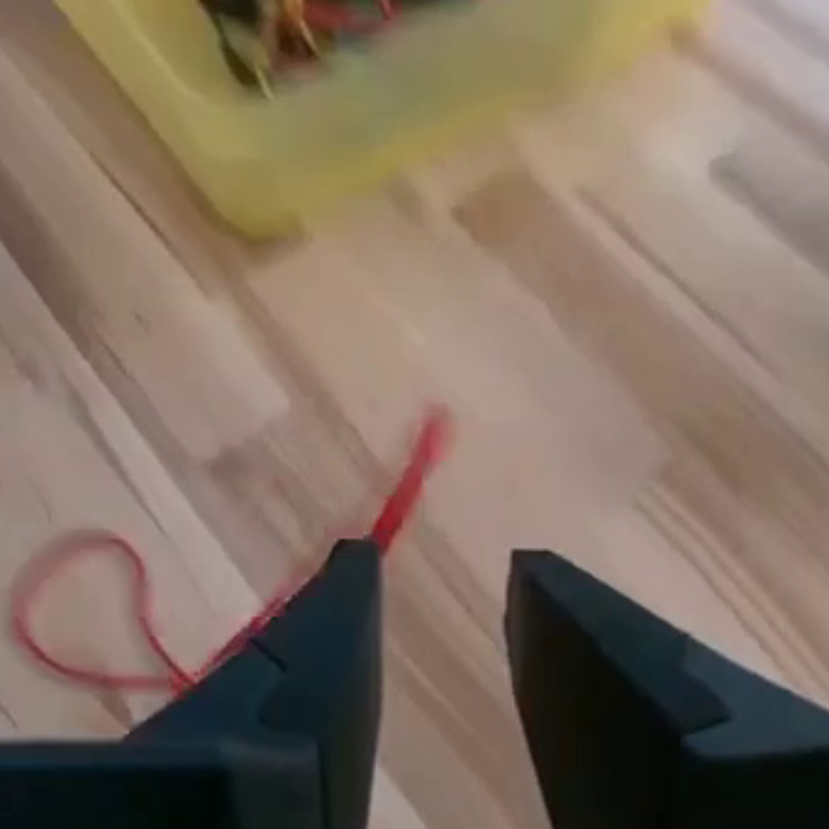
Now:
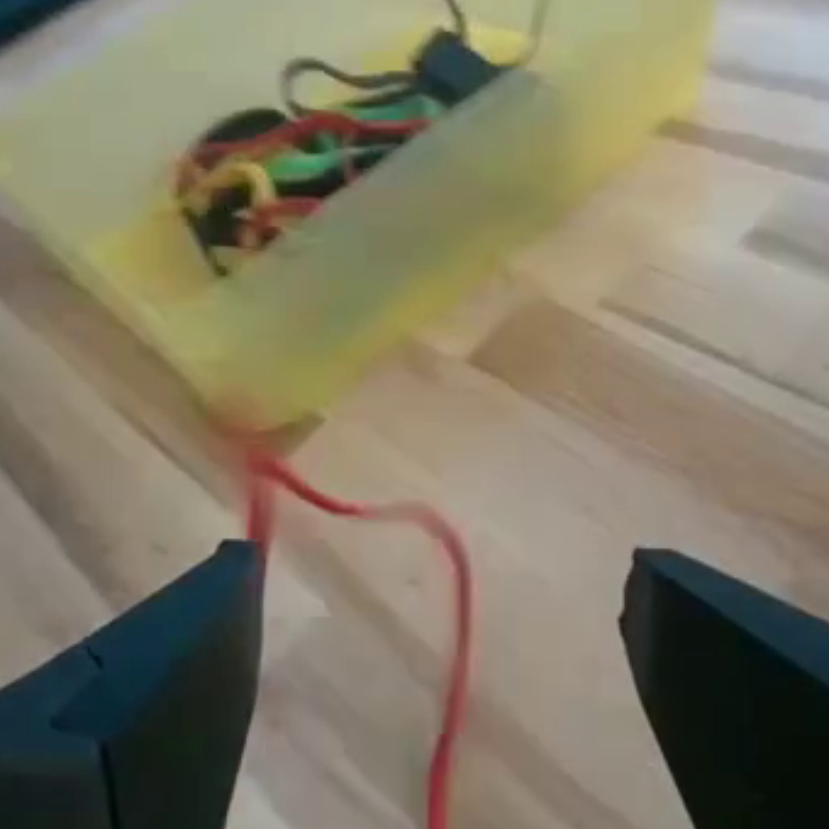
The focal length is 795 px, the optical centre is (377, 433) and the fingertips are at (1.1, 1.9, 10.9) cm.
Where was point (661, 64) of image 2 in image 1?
out of view
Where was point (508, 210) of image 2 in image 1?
[522, 82]
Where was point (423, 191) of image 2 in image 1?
[460, 52]
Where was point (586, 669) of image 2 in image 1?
[504, 502]
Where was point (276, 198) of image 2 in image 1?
out of view
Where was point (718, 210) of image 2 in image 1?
[692, 130]
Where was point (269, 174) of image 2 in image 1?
out of view
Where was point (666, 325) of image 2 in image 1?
[626, 228]
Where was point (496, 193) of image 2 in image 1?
[518, 65]
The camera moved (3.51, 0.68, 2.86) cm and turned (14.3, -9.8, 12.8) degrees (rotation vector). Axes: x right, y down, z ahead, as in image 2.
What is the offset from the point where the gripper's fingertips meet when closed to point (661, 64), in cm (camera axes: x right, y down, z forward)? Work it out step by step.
Same point in image 1: out of view, so can't triangulate
Depth by eye: about 28.4 cm
Right of the camera: about 10.3 cm
Down from the camera: about -13.3 cm
From the fingertips = (right, down, depth) - fingertips = (10.3, -13.3, 28.4) - (1.1, 1.9, 10.9) = (9.2, -15.2, 17.5) cm
Would closing now pinch that exact spot? no
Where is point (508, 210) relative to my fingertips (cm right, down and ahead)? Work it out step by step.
Same point in image 1: (522, 82)
Lens distortion: small
Corrected for the turn = (522, 82) rotated by (-14.3, 9.8, -12.8) degrees = (592, 254)
Disparity in x = 592 - 508 = 84 px
Pixels from centre = 592 - 377 = 215 px
Depth = (focal length * move right - pixels from centre * move ahead) / disparity = (795 * 3.51 - 215 * 2.86) / 84 = (2790.45 - 614.9) / 84 = 2175.55 / 84 = 25.9 cm
Right of the camera = (x - centre x) * depth / focal length = (508 - 377) * 25.9 / 795 = 4.3 cm
Down from the camera = (y - centre y) * depth / focal length = (210 - 433) * 25.9 / 795 = -7.3 cm
From the fingertips = (right, down, depth) - fingertips = (4.3, -7.3, 25.9) - (1.1, 1.9, 10.9) = (3.2, -9.2, 15.0) cm
Would closing now pinch that exact spot? no
